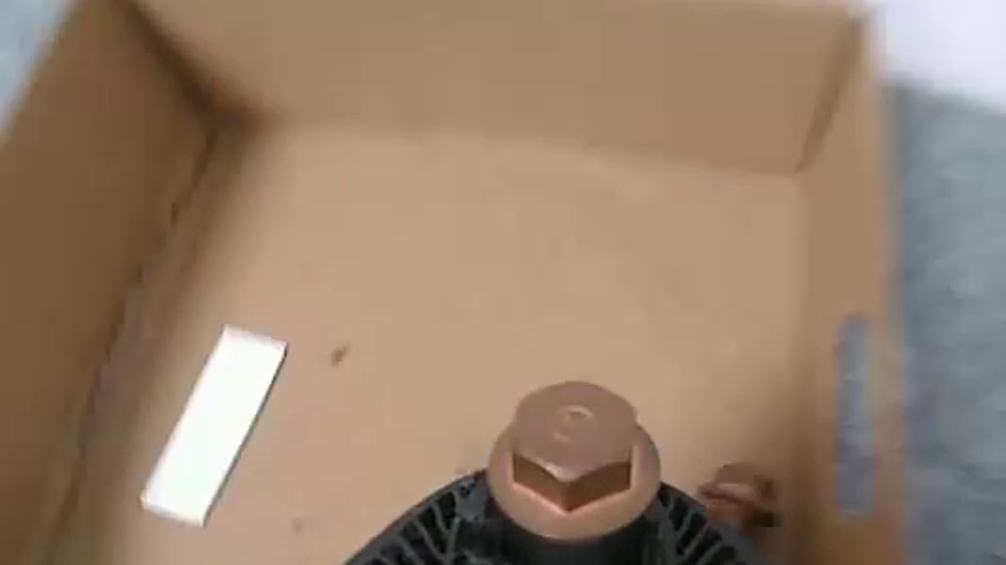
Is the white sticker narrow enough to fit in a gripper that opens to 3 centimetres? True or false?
true
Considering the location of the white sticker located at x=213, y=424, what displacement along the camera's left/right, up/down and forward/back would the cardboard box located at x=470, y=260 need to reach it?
left: 6.4 centimetres; down: 4.5 centimetres; back: 2.2 centimetres
